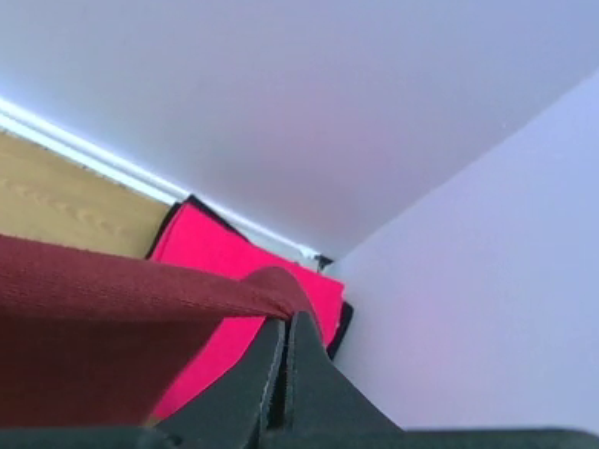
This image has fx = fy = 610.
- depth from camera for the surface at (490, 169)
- 63.0 cm
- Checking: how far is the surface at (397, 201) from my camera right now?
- 74.6 cm
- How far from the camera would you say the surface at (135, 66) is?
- 63.8 cm
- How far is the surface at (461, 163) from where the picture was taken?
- 67.6 cm
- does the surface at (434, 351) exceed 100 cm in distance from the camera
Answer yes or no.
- No
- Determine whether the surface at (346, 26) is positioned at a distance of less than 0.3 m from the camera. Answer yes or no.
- No
